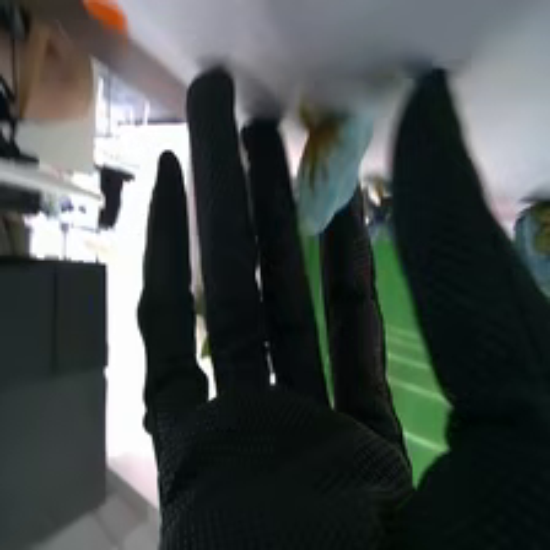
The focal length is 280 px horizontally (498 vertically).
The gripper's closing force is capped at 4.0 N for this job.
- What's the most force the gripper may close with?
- The gripper may close with at most 4.0 N.
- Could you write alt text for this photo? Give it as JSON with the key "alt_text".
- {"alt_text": "A dark, textured hand with spread fingers reaches into a blurry, brightly lit indoor scene."}
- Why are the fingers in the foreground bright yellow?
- They aren't yellow; the fingers in the foreground are black.
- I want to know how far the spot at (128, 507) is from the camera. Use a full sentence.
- Measured from the camera, the spot at (128, 507) is 226.4 centimetres away.
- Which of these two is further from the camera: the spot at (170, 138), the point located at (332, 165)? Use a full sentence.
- Checking the spot at (170, 138) against the point located at (332, 165), the farther from the camera turns out to be the spot at (170, 138).
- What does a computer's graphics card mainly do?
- It mainly processes and renders the images shown on the screen.
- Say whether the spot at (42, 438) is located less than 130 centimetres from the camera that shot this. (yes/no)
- yes
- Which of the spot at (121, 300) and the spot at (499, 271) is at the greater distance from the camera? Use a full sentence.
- Of the pair the spot at (121, 300) and the spot at (499, 271), the one farther out is the spot at (121, 300).
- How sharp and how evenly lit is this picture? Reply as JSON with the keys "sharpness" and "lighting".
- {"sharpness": "soft and blurry", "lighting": "uneven, with a very bright background and dark foreground"}
